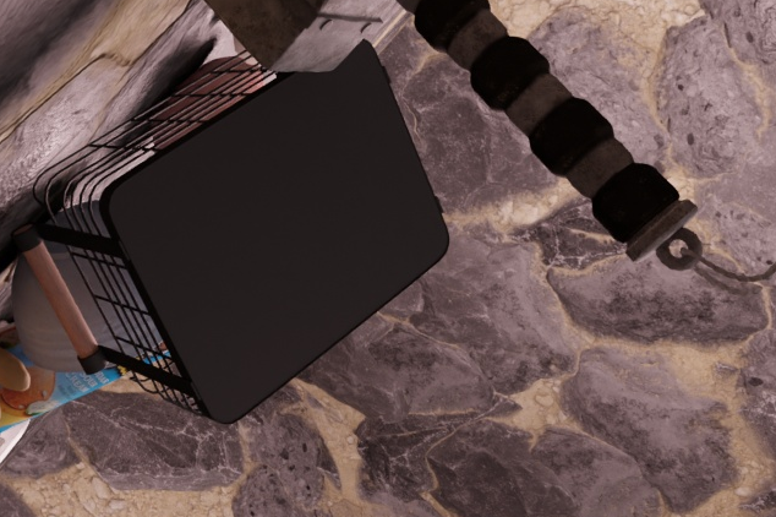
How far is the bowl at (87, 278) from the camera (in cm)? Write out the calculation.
Edge pixels: (67, 198), (152, 378)
Physical span ~ 14.6 cm
Span in the image = sqrt((152 - 67)**2 + (378 - 198)**2) = 199 px
Focal length ~ 1120 px
Depth = focal length * physical span / span in the image = 1120 * 14.6 / 199 = 82.2 cm
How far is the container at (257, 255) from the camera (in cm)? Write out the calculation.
Edge pixels: (28, 361), (407, 126)
Physical span ~ 28.6 cm
Span in the image = sqrt((407 - 28)**2 + (361 - 126)**2) = 446 px
Depth = focal length * physical span / span in the image = 1120 * 28.6 / 446 = 71.8 cm
